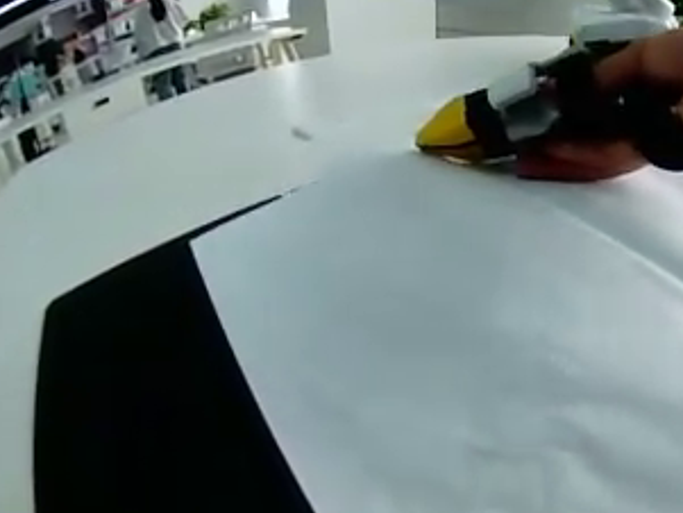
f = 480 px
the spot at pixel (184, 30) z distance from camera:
4239mm
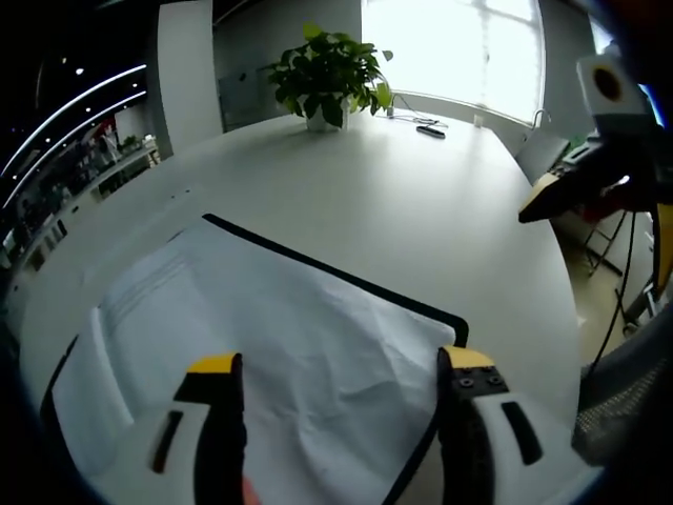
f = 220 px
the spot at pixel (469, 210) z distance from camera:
251mm
